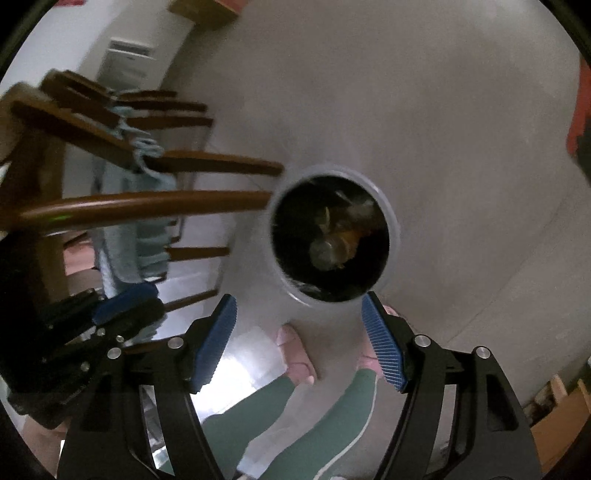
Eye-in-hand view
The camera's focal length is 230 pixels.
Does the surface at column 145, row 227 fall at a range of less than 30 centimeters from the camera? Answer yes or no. No
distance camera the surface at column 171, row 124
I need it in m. I'd say 0.642 meters.
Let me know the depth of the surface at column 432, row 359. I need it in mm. Roughly 66 millimeters from the viewpoint.
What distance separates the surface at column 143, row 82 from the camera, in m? That's 0.847 meters.
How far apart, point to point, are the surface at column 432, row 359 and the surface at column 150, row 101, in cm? Around 107.5 centimeters.
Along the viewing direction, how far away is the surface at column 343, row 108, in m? It's about 0.545 meters away.
